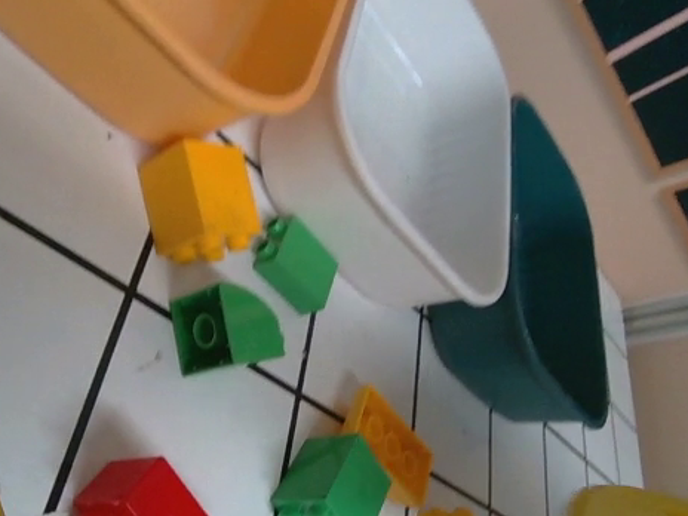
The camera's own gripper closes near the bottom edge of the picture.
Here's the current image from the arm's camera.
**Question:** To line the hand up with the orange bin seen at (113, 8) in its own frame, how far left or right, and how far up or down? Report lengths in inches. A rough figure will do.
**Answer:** 2 inches left; 3 inches up

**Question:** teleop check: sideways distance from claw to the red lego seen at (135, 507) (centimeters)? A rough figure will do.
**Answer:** 5 centimeters left

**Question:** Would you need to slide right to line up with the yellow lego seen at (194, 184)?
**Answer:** no

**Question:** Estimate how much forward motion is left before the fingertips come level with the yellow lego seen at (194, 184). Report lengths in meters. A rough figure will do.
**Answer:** 0.15 meters

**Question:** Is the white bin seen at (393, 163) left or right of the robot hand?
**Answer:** right

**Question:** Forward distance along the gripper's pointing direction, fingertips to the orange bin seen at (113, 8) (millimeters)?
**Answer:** 131 millimeters

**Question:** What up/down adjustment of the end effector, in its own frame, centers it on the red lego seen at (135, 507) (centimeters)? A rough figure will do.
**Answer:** 6 centimeters down

